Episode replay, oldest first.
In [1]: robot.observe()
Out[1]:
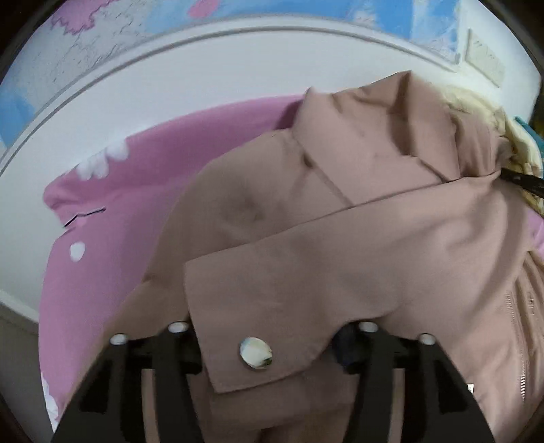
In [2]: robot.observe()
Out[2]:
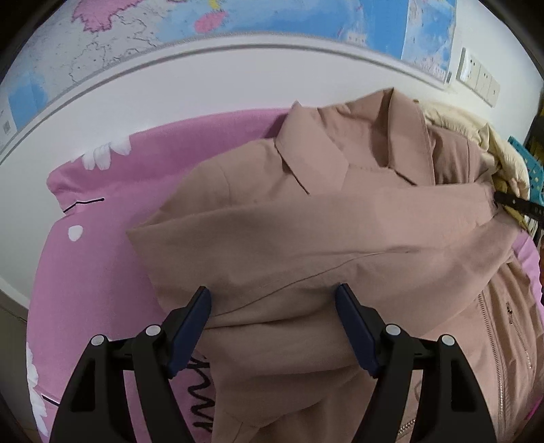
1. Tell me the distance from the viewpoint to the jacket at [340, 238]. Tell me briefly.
It's roughly 129 mm from the lens.
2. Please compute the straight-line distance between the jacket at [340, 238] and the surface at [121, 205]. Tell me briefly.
About 250 mm apart.
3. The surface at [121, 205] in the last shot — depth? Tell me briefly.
211 mm from the camera.
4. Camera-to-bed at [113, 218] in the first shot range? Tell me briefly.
Maybe 188 mm.
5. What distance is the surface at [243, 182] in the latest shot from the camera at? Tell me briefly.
It's 175 mm away.
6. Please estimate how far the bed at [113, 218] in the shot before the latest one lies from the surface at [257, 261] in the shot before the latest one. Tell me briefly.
approx 193 mm
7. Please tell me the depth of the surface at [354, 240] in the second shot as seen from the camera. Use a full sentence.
The surface at [354, 240] in the second shot sits about 130 mm away.
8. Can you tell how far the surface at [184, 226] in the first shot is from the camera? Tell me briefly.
It's about 135 mm away.
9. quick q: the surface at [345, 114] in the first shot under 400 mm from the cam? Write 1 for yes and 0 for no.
1
